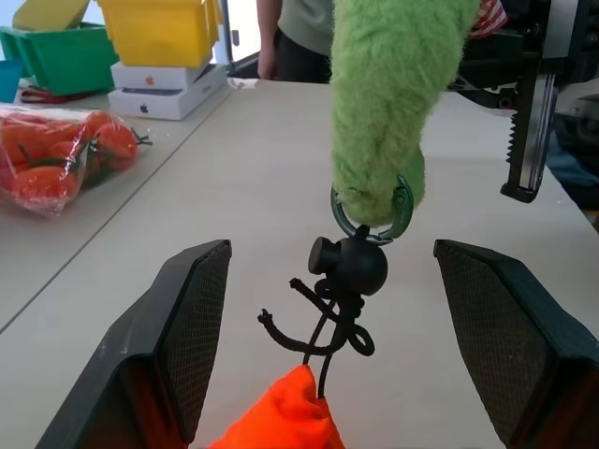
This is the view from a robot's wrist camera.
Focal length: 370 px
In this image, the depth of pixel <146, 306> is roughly 0.067m.
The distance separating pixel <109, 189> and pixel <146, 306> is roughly 0.322m.
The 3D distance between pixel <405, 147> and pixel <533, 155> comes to 0.106m.
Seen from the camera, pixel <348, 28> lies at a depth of 0.067m.
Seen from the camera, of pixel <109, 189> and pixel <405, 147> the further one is pixel <109, 189>.
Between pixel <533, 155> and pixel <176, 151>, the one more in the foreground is pixel <533, 155>.
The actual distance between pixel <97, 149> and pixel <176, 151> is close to 0.091m.
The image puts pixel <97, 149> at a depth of 0.338m.
